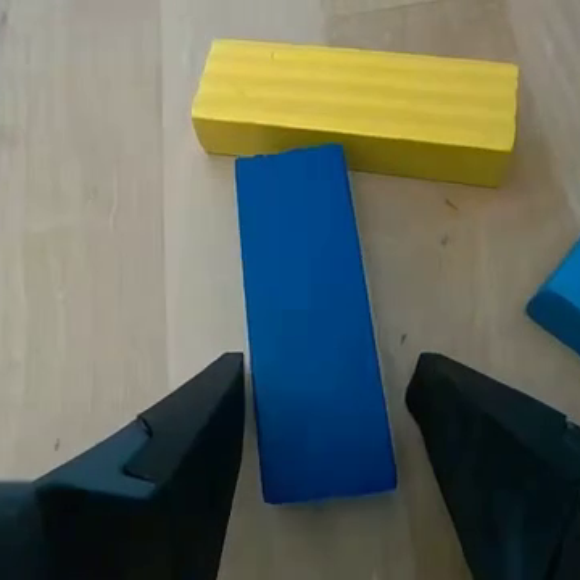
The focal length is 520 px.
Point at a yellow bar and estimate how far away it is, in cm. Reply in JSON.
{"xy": [355, 110], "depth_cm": 10.5}
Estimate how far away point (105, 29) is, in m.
0.133
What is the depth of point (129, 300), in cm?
11.0
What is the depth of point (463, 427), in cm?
8.6
